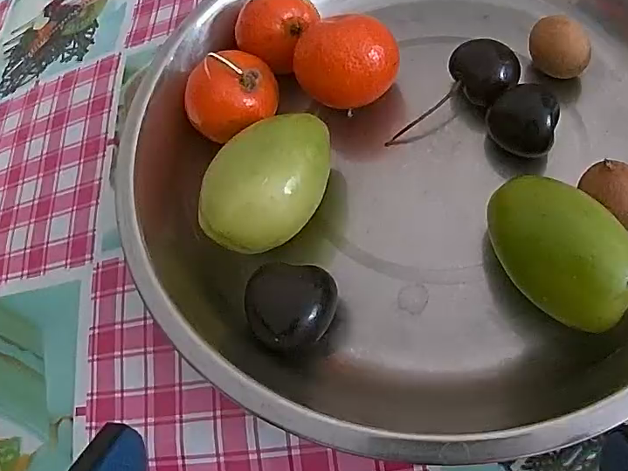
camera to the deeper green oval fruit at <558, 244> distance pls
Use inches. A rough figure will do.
6 in
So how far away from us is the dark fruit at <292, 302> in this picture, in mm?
160 mm
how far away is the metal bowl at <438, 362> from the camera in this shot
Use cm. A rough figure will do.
17 cm
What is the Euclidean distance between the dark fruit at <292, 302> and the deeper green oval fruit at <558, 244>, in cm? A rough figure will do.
8 cm
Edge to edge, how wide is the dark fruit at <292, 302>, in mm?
28 mm
